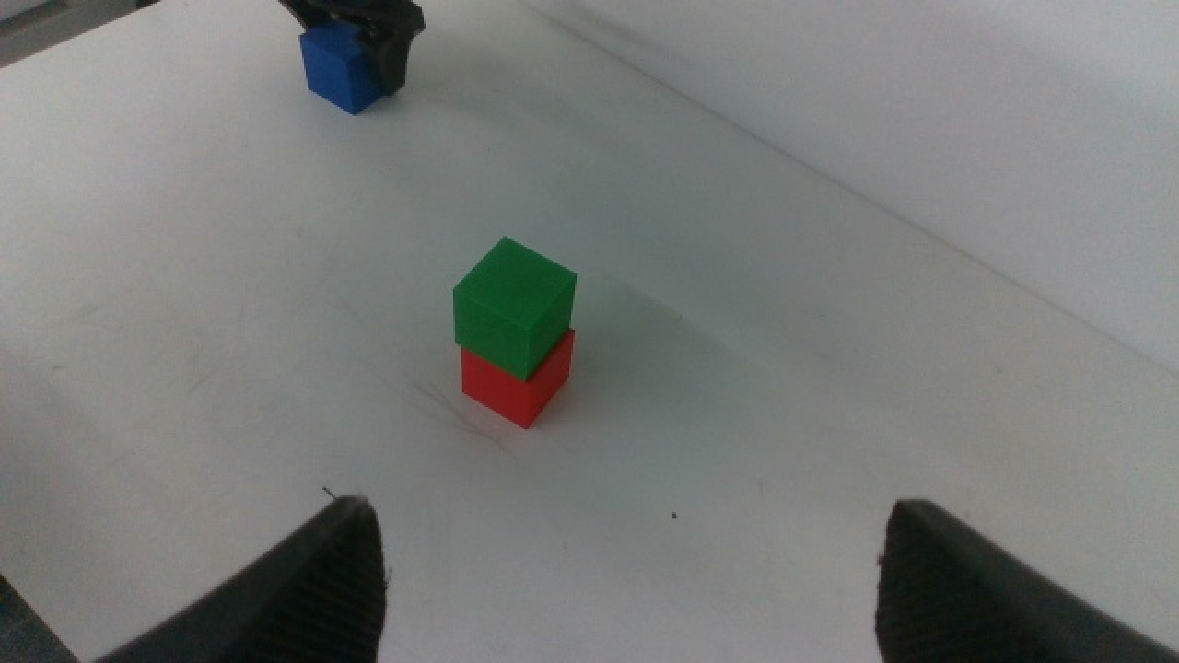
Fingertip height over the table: 33.0 centimetres
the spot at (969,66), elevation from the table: 13.8 centimetres
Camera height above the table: 44.2 centimetres
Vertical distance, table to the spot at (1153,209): 10.6 centimetres
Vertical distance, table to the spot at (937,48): 14.0 centimetres
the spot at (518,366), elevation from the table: 6.1 centimetres
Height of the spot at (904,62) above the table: 12.1 centimetres
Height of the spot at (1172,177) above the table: 13.2 centimetres
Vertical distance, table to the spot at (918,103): 9.6 centimetres
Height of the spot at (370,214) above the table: 0.0 centimetres
